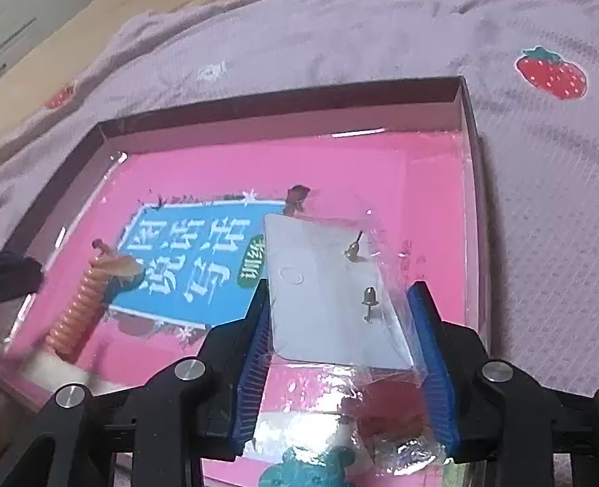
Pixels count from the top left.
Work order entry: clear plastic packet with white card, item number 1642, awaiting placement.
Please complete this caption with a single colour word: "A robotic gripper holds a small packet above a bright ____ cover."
Pink

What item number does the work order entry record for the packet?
Item number 1642

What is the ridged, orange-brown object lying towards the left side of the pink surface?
It appears to be a segmented object resembling a toy grub or caterpillar.

Could you estimate how far the white card at (328, 290) is from the camera? (Unit: inches) Answer in a sentence.
The camera is 5.1 in from the white card at (328, 290).

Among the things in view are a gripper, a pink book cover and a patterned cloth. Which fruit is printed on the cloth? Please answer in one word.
Strawberry

Where along the depth axis is the point at (560, 372), counting from the camera? (Unit: inches) Tell me briefly.
Around 5.2 in.

